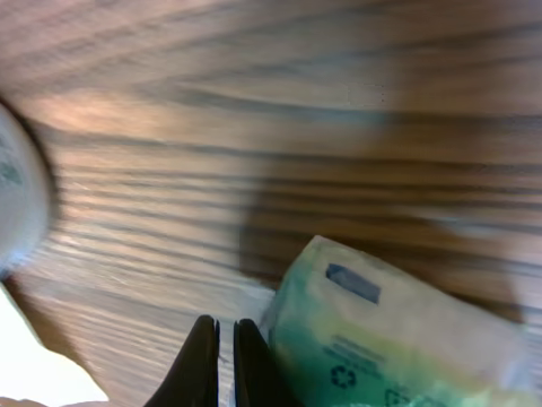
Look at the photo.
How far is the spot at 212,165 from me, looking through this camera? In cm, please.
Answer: 9.4 cm
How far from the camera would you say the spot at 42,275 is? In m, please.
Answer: 0.138 m
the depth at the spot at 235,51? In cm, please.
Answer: 8.1 cm
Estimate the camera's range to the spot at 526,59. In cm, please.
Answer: 6.7 cm
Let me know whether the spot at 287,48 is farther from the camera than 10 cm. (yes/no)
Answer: no
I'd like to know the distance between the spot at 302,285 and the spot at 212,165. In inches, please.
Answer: 1.5 in
